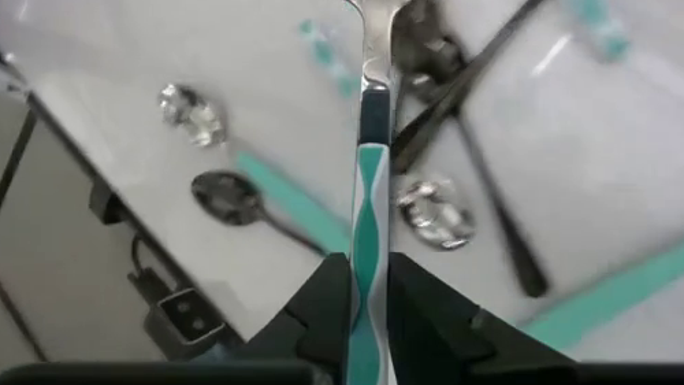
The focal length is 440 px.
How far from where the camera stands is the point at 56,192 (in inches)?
68.27

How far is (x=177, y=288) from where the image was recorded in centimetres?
35.2

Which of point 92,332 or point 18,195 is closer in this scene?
point 92,332

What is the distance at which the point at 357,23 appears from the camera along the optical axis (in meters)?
0.288

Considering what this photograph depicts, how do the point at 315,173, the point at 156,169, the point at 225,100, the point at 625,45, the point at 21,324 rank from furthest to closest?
the point at 21,324 > the point at 156,169 > the point at 225,100 > the point at 315,173 > the point at 625,45

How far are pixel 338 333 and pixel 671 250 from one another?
0.233 metres

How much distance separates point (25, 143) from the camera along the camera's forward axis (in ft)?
5.935

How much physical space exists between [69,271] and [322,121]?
6.065ft

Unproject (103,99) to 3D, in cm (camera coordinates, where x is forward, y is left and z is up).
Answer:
(39.2, 21.9, 8.5)

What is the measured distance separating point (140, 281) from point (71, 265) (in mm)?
1677

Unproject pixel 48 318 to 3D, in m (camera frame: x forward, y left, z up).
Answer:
(1.838, 1.273, -0.545)

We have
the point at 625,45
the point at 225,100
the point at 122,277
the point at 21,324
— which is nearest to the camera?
the point at 625,45

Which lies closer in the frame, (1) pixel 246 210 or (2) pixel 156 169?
(1) pixel 246 210

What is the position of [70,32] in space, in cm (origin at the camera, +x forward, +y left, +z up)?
(40.6, 25.9, 15.3)

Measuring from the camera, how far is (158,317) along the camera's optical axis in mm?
322

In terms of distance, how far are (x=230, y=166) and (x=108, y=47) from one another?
17.2 centimetres

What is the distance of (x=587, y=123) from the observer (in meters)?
0.240

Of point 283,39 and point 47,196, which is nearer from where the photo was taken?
point 283,39

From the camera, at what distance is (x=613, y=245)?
239mm

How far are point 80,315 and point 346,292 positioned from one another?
79.72 inches

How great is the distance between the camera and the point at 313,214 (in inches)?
11.89

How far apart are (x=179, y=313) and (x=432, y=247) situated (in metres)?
0.195

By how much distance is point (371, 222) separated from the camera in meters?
0.099
